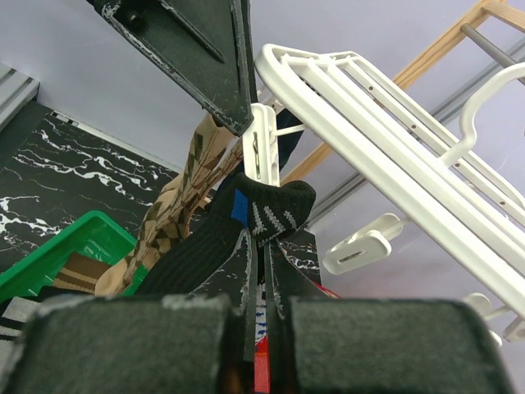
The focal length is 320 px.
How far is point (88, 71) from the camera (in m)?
0.621
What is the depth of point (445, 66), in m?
0.620
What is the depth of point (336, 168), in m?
0.819
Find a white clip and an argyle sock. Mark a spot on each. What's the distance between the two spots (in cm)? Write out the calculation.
White clip: at (367, 246), depth ~ 17.2 cm
Argyle sock: at (261, 208), depth ~ 12.7 cm
Gap across the image ~ 6.0 cm
Depth gap = 17.2 - 12.7 = 4.5 cm
Straight-line distance = sqrt(gap across the image**2 + depth gap**2) = sqrt(6.0**2 + 4.5**2) = 7.5 cm
